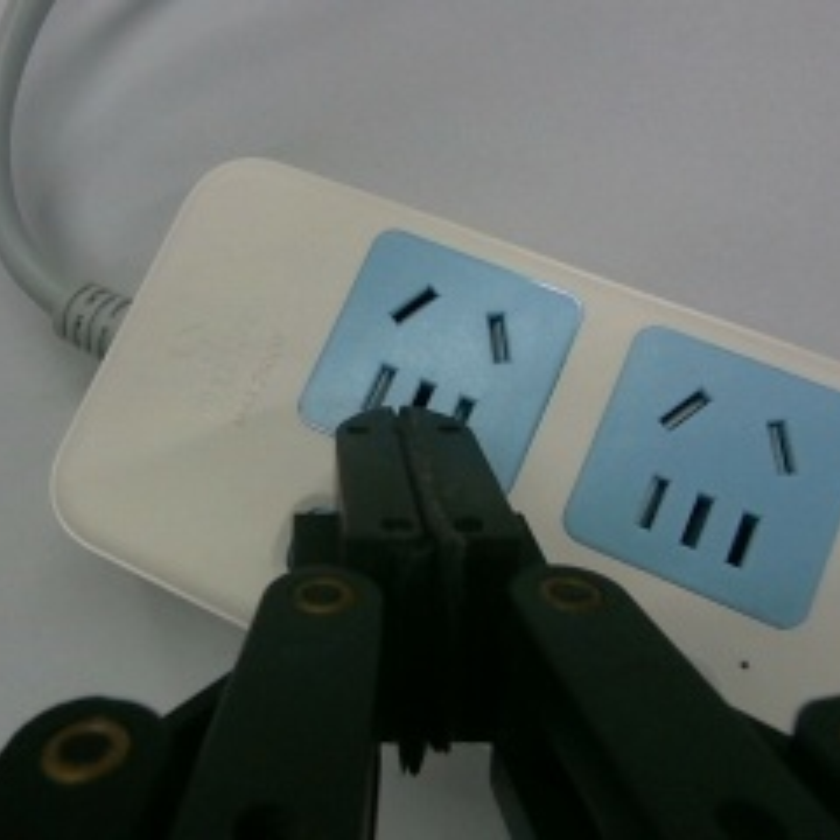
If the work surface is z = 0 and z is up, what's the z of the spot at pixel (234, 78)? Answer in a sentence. Relative to the work surface, the height of the spot at pixel (234, 78) is 0.0 in.
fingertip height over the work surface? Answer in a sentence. The tool tip's height over the work surface is 1.1 in.
